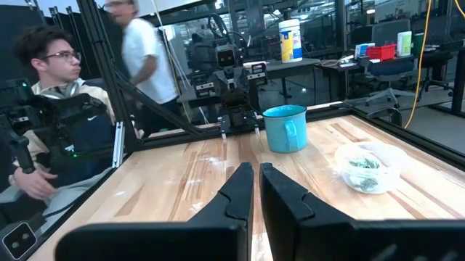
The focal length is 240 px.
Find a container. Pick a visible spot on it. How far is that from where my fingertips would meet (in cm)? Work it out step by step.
Where the fingertips would meet: at (259, 171), depth ~ 10.9 cm
Container: at (283, 117), depth ~ 53.8 cm
Ahead = object depth - fingertip depth = 53.8 - 10.9 = 42.9 cm
Right of the fingertips ~ 9.7 cm
Down from the fingertips ~ -5.2 cm
Total distance = sqrt(ahead**2 + right**2 + down**2) = sqrt(42.9**2 + 9.7**2 + (-5.2)**2) = 44.3 cm
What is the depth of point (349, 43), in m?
3.153
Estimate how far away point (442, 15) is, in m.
2.699
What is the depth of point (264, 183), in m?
0.089
